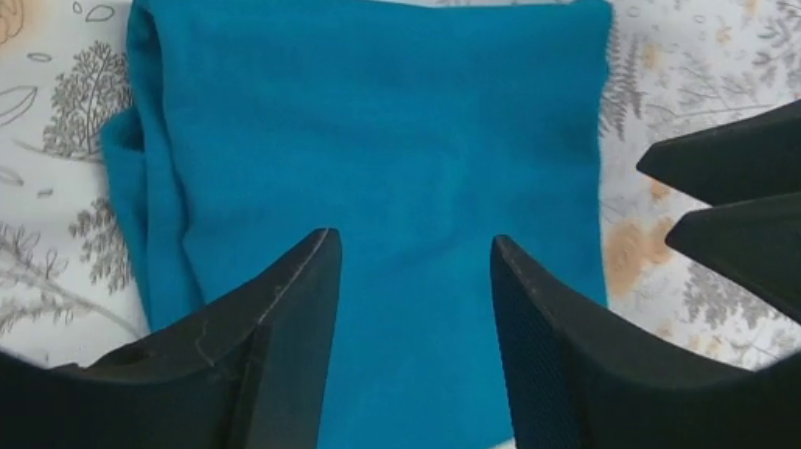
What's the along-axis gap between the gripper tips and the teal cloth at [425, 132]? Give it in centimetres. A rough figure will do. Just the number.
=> 9
